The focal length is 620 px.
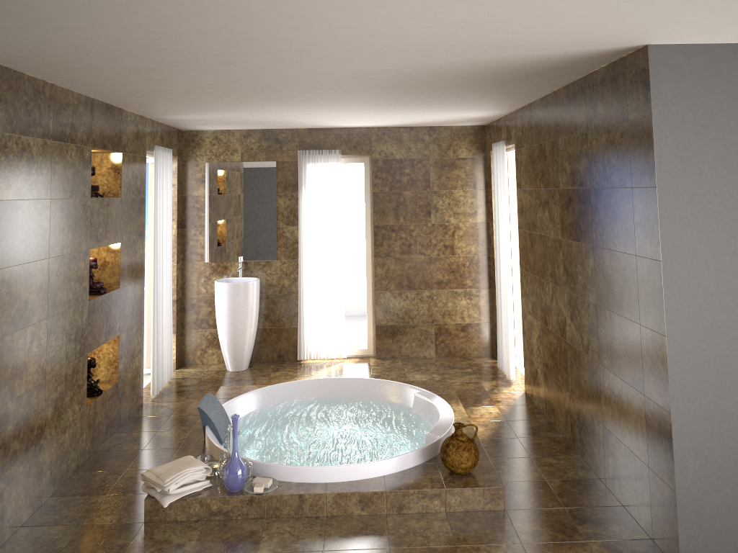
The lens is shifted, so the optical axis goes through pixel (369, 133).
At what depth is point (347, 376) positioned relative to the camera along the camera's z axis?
6073mm

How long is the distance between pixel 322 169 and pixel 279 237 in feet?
2.87

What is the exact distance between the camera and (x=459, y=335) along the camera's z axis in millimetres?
6704

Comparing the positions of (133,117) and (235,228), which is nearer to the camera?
(133,117)

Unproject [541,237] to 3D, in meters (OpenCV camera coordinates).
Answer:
(1.37, 0.82, 4.94)

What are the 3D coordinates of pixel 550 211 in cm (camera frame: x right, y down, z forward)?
(137, 59, 471)

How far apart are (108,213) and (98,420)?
57.9 inches

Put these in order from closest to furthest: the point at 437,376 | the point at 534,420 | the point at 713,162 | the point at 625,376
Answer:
the point at 713,162
the point at 625,376
the point at 534,420
the point at 437,376

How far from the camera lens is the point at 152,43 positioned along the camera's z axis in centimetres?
290

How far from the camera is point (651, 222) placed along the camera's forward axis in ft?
10.2

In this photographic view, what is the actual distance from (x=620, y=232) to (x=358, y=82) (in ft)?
5.93

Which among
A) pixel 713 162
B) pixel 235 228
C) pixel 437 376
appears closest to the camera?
pixel 713 162

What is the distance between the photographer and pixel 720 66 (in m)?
3.12

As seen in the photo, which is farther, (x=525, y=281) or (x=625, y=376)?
(x=525, y=281)

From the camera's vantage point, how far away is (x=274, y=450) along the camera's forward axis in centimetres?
416

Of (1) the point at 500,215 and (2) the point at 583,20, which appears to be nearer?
(2) the point at 583,20

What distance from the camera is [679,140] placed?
10.1 ft

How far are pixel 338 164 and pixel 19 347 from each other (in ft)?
12.6

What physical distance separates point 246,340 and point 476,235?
2653 mm

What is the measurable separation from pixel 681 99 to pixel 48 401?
3961mm

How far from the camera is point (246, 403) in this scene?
4.90 m

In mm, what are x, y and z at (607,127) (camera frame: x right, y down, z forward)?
(1389, -37, 3632)

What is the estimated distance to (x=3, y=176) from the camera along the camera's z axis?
10.8ft
